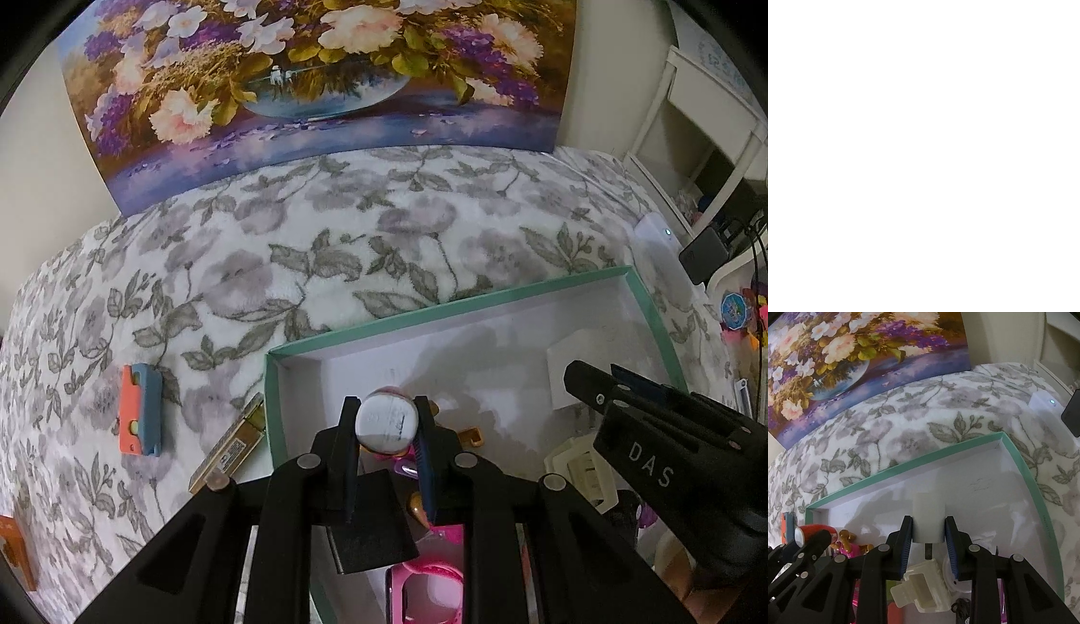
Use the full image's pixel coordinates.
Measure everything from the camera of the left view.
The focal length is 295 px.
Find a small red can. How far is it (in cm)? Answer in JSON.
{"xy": [386, 422], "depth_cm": 9.5}
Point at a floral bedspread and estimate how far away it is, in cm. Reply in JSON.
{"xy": [336, 240], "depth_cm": 22.9}
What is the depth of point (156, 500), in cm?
14.3
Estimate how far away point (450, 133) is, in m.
0.276
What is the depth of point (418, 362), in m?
0.183
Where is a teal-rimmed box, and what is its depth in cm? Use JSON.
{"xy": [479, 311], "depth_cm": 18.3}
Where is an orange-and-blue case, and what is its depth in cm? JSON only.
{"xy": [141, 410], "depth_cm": 15.3}
